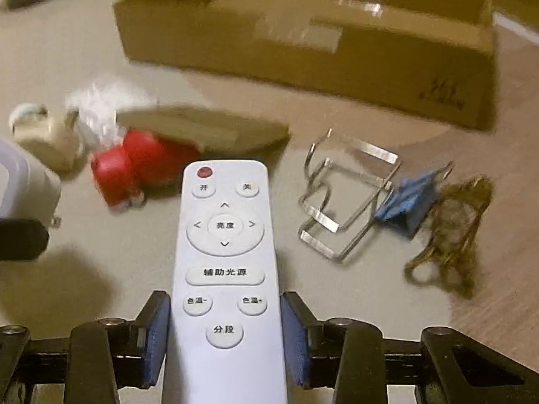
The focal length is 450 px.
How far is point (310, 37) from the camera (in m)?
0.316
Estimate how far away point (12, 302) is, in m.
0.240
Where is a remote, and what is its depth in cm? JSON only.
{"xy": [225, 259], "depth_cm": 13.8}
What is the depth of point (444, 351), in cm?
7.7
